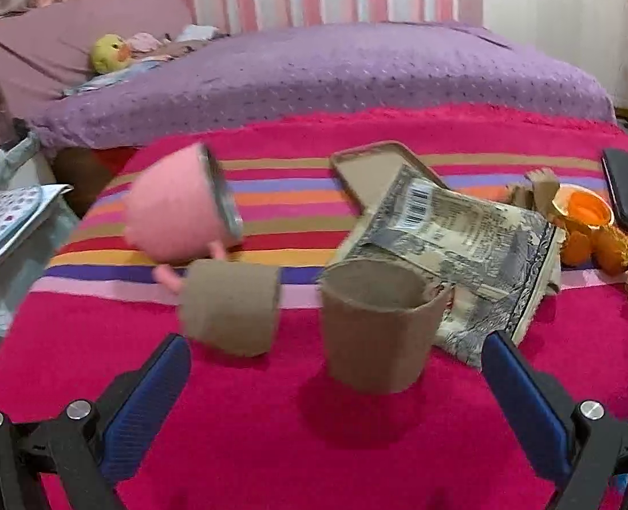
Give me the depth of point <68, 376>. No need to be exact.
7 in

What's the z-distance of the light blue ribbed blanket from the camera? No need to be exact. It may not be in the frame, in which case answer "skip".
skip

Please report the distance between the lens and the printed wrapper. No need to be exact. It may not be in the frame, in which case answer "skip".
7 in

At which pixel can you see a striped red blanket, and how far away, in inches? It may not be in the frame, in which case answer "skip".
<277, 457>, 5 in

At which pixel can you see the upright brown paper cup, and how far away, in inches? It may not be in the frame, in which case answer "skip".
<378, 325>, 5 in

